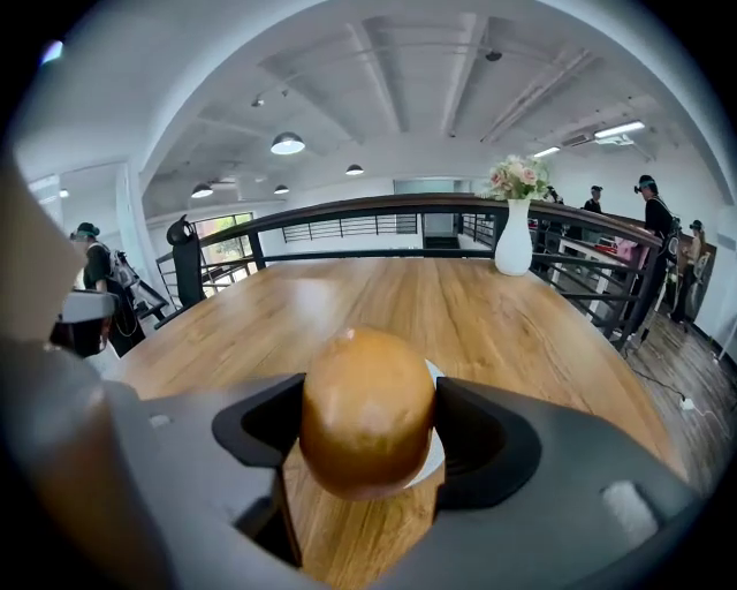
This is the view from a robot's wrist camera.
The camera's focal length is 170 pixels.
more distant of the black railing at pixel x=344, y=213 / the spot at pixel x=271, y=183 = spot at pixel x=271, y=183
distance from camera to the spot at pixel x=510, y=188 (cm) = 31.2
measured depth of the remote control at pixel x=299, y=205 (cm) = No remote control visible
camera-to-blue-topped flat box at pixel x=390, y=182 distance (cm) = Blue-topped flat box not found
